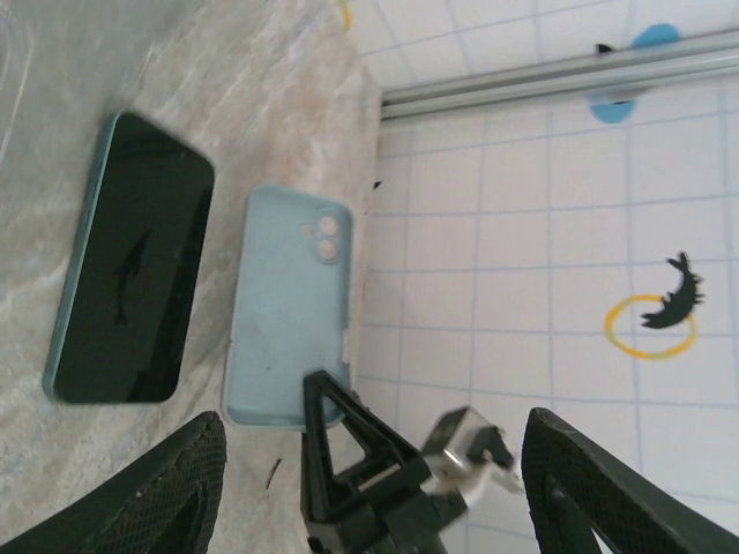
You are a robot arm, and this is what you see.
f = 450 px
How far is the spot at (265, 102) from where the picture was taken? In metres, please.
The camera is 0.346 m from the spot at (265, 102).
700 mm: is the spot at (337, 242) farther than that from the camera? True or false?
false
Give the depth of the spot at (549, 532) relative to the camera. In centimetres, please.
The depth is 8.3 cm.
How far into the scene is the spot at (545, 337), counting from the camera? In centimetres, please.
Looks like 49.8 cm.
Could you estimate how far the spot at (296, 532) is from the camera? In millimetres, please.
That's 384 mm.
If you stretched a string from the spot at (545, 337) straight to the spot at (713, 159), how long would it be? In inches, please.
Roughly 10.0 in.
